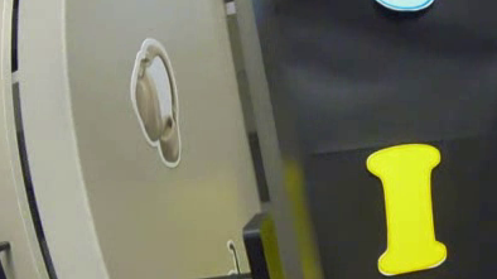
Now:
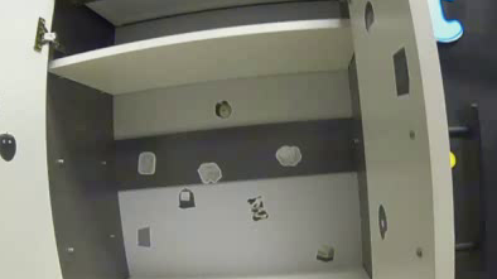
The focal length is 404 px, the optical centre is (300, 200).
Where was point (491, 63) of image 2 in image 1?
[477, 31]
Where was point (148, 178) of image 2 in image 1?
hidden
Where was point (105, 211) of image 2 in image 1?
hidden
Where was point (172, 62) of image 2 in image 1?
hidden
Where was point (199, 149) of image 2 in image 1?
hidden
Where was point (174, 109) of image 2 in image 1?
hidden
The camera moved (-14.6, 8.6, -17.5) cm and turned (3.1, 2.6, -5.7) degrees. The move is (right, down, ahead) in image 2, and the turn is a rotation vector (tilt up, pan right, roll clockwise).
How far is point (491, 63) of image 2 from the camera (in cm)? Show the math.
Match in image 1: (477, 31)
Lens distortion: too large to triangulate
Depth ~ 104.3 cm
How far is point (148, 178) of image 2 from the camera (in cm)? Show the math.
Match in image 1: hidden, so can't triangulate
Depth ~ 82.1 cm
